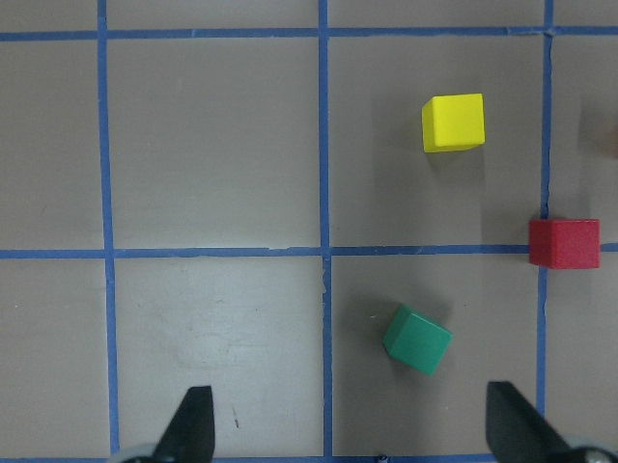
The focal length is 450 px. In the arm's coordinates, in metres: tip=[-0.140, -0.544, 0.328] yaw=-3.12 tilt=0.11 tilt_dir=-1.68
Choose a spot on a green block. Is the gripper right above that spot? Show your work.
Green block: at (415, 340)
Spot straight below the gripper: (321, 285)
Error right in the picture ≈ 0.090 m
Error up in the picture ≈ -0.051 m
Picture right, in the arm's axes = (cos(yaw), sin(yaw)) = (cos(-3.12), sin(-3.12)) = (-1.000, -0.022)
Picture up, in the arm's axes = (-sin(yaw), cos(yaw)) = (0.022, -1.000)
Move = error right × picture right + error up × picture up = 0.090 × (-1.000, -0.022) + (-0.051) × (0.022, -1.000) = (-0.091, 0.049) m
Target = tip + move = (-0.140, -0.544) + (-0.091, 0.049) = (-0.231, -0.495) m
Distance to move = √((-0.091)² + 0.049²) = 0.103 m
Lined up (within 0.02 m)? 0.103 ≥ 0.02, so no
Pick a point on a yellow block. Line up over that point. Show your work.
Yellow block: at (454, 118)
Spot straight below the gripper: (321, 285)
Error right in the picture ≈ 0.131 m
Error up in the picture ≈ 0.166 m
Picture right, in the arm's axes = (cos(yaw), sin(yaw)) = (cos(-3.12), sin(-3.12)) = (-1.000, -0.022)
Picture up, in the arm's axes = (-sin(yaw), cos(yaw)) = (0.022, -1.000)
Move = error right × picture right + error up × picture up = 0.131 × (-1.000, -0.022) + 0.166 × (0.022, -1.000) = (-0.127, -0.169) m
Target = tip + move = (-0.140, -0.544) + (-0.127, -0.169) = (-0.267, -0.713) m
Distance to move = √((-0.127)² + (-0.169)²) = 0.211 m
Lined up to begin with (within 0.02 m)? 0.211 ≥ 0.02, so no
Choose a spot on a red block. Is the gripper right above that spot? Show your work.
Red block: at (563, 243)
Spot straight below the gripper: (321, 285)
Error right in the picture ≈ 0.237 m
Error up in the picture ≈ 0.042 m
Picture right, in the arm's axes = (cos(yaw), sin(yaw)) = (cos(-3.12), sin(-3.12)) = (-1.000, -0.022)
Picture up, in the arm's axes = (-sin(yaw), cos(yaw)) = (0.022, -1.000)
Move = error right × picture right + error up × picture up = 0.237 × (-1.000, -0.022) + 0.042 × (0.022, -1.000) = (-0.236, -0.047) m
Target = tip + move = (-0.140, -0.544) + (-0.236, -0.047) = (-0.376, -0.591) m
Distance to move = √((-0.236)² + (-0.047)²) = 0.241 m
Lined up (within 0.02 m)? 0.241 ≥ 0.02, so no
